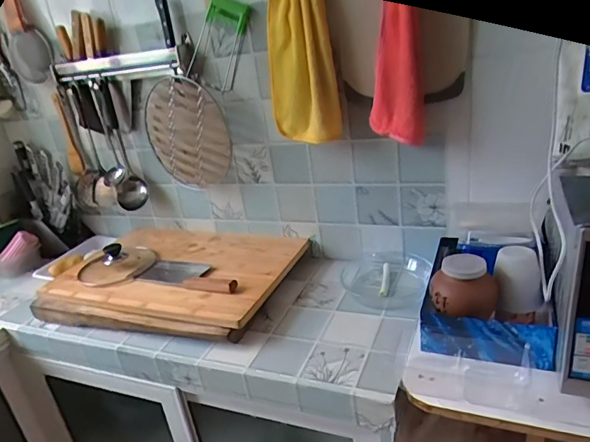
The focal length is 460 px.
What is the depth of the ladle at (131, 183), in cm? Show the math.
Edge pixels: (105, 79), (134, 210)
Real size ≈ 34.7 cm
Apparent size = √((134 - 105)² + (210 - 79)²) = 134 px
Depth = focal length · real size / apparent size = 460 · 34.7 / 134 = 119.1 cm
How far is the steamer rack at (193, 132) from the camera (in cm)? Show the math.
Edge pixels: (166, 76), (207, 187)
Real size ≈ 28.2 cm
Apparent size = √((207 - 166)² + (187 - 76)²) = 118 px
Depth = focal length · real size / apparent size = 460 · 28.2 / 118 = 109.9 cm
